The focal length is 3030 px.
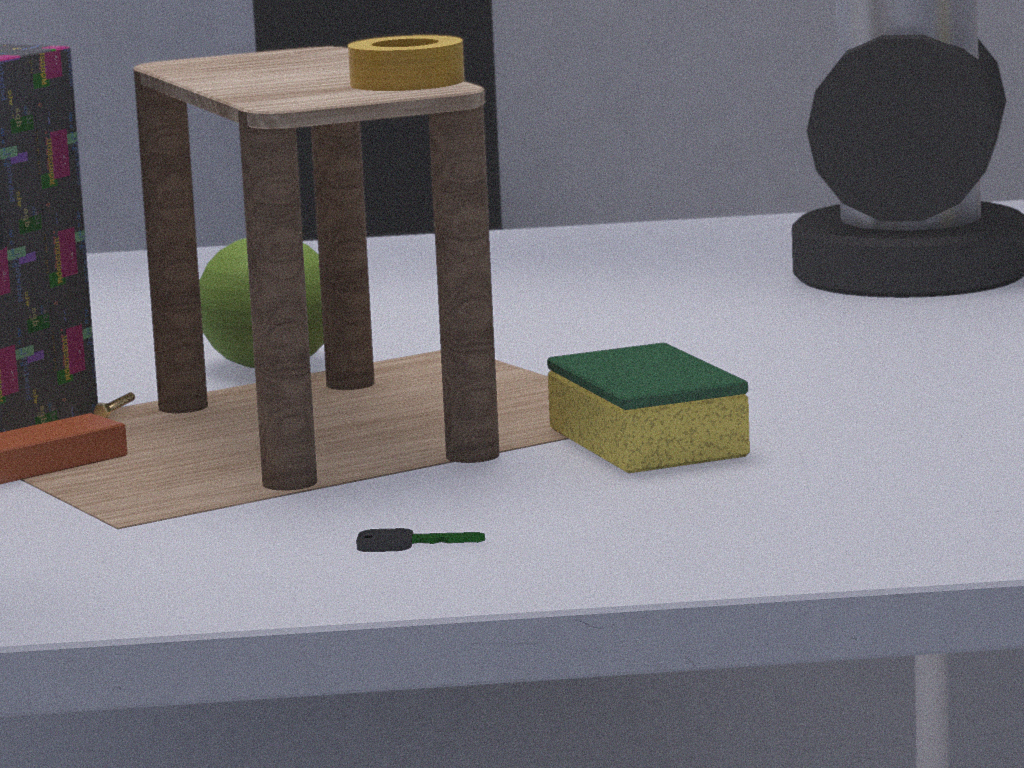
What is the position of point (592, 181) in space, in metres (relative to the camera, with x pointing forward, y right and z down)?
(5.583, 0.149, -0.374)

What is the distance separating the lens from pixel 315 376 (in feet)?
5.346

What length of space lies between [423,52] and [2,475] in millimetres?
284

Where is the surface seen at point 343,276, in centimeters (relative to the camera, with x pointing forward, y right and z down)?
(158.1, -8.8, -5.6)

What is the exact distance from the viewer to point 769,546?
4.216 ft

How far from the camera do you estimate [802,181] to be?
5.333m

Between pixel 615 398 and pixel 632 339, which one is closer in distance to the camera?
pixel 615 398

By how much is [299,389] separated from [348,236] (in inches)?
7.79

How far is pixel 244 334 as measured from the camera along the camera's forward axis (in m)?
1.618

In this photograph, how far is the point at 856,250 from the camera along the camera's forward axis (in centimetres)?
176.4

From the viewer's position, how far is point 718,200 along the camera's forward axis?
543.9 centimetres

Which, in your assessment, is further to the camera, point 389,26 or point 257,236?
point 389,26

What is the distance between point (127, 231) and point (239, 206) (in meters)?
0.286

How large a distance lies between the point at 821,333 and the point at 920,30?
0.660 feet

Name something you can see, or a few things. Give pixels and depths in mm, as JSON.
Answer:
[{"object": "sponge", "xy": [649, 407], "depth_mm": 1403}, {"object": "bolt", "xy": [113, 405], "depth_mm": 1564}]

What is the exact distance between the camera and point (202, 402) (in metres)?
1.566

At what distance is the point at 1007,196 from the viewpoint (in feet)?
16.783

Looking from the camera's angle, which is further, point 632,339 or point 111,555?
point 632,339
